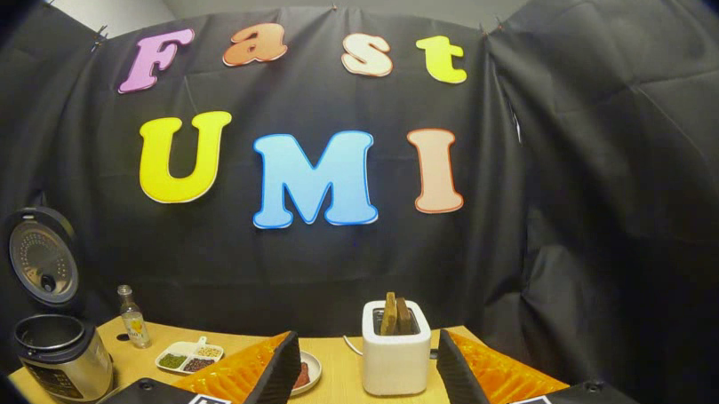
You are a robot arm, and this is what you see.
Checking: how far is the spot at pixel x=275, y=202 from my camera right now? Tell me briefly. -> Depth: 81.9 centimeters.
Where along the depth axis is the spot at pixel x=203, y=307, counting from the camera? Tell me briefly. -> Approximately 75.8 centimeters.
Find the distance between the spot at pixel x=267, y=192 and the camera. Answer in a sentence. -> It's 81.9 centimeters away.
